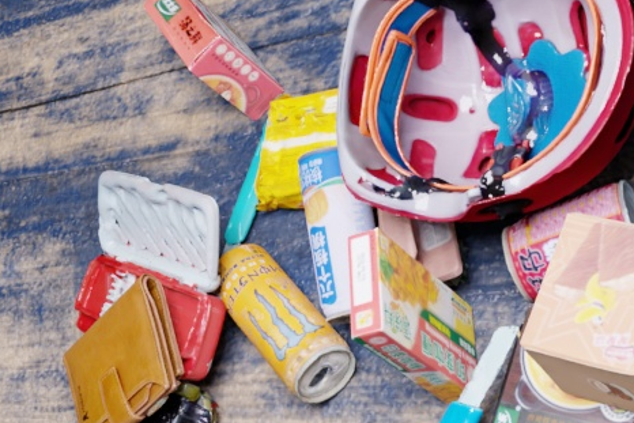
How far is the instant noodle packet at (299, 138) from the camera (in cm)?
107.2
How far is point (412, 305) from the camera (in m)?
0.87
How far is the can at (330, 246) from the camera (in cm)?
98.7
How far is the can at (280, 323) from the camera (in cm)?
101.5
